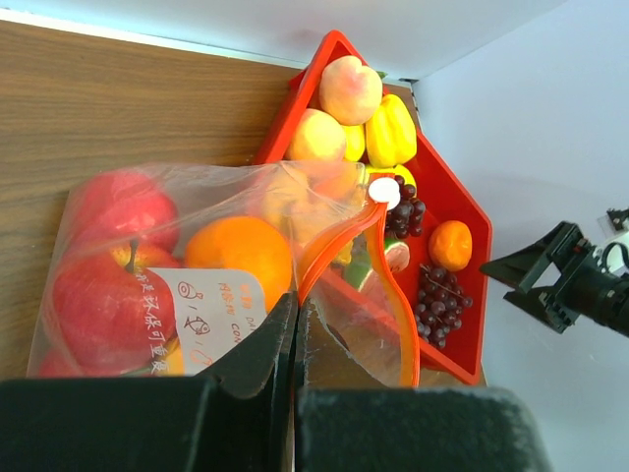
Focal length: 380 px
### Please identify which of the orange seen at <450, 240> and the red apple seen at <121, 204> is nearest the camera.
red apple

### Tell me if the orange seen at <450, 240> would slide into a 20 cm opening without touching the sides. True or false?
True

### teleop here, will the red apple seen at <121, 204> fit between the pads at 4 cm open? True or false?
False

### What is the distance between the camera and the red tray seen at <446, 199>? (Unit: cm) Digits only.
64.1

